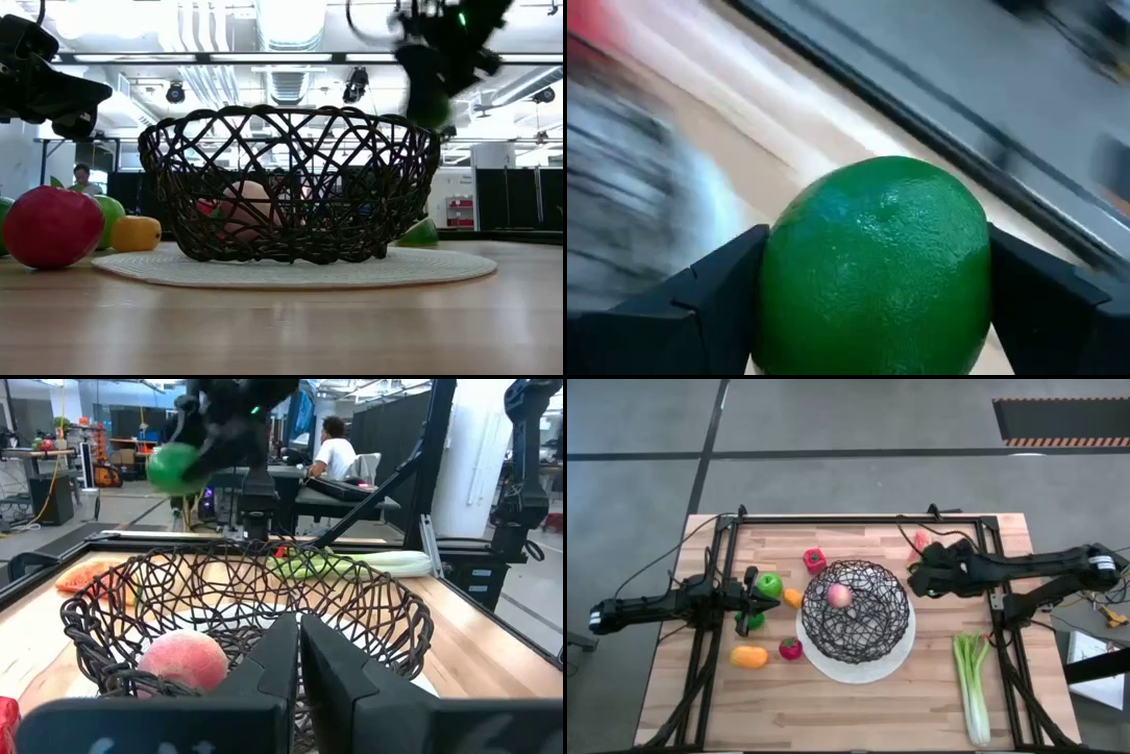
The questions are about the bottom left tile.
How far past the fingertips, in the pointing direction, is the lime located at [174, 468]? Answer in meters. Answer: around 0.329m
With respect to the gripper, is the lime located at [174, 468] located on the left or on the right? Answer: left
